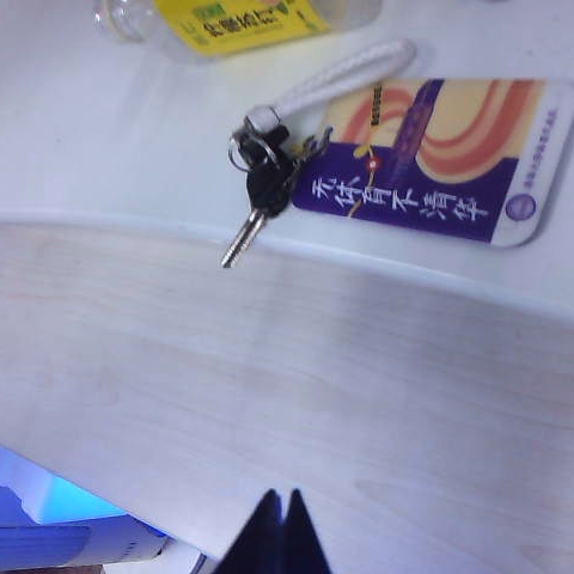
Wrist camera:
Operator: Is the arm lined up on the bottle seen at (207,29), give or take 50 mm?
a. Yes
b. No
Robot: b. No
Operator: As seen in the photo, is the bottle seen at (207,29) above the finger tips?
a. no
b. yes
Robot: b. yes
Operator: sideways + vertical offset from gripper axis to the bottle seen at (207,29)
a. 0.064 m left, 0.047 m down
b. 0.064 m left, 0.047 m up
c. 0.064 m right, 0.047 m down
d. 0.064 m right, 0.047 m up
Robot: b. 0.064 m left, 0.047 m up
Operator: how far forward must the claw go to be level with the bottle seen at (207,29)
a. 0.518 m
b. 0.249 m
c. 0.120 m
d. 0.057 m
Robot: b. 0.249 m
